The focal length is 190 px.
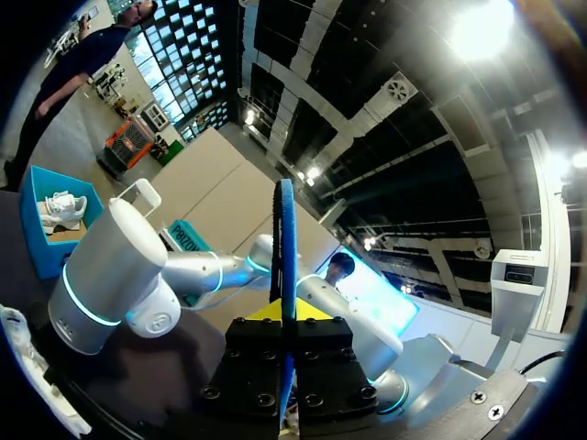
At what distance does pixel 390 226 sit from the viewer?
23.382 feet

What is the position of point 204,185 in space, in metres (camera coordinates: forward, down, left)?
(2.137, -0.470, 1.055)

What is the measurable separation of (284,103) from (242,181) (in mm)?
5667

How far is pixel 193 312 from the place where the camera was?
2.752 feet

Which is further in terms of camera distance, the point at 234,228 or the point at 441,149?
the point at 441,149

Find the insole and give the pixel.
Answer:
(287,229)

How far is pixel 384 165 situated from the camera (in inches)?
214.83

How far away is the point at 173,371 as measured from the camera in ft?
1.29

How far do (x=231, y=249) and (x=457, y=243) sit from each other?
6.85m

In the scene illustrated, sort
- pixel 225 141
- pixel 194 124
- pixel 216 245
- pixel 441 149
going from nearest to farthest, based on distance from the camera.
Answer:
1. pixel 216 245
2. pixel 225 141
3. pixel 441 149
4. pixel 194 124

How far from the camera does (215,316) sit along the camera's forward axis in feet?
6.01

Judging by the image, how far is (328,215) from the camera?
8.34 m

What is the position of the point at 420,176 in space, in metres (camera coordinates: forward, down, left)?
(4.643, -1.408, -3.760)

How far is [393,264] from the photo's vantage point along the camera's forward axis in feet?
27.09

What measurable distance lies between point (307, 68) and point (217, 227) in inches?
212.97

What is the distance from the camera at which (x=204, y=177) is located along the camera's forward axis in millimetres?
2155

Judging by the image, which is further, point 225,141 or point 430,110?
point 430,110

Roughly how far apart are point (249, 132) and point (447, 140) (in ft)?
27.85
